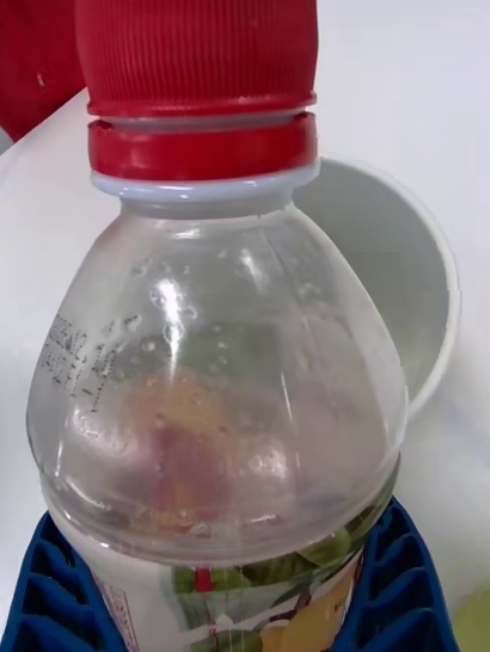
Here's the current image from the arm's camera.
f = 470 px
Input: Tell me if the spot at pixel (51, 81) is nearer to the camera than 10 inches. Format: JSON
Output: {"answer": false}
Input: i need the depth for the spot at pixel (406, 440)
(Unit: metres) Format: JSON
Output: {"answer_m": 0.45}
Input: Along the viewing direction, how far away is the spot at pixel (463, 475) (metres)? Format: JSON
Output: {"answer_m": 0.42}
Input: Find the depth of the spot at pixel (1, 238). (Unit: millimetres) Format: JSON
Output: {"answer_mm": 661}
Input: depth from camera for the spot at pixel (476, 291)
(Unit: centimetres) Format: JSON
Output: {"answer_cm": 48}
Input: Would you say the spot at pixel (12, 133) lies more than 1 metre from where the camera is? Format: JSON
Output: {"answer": false}
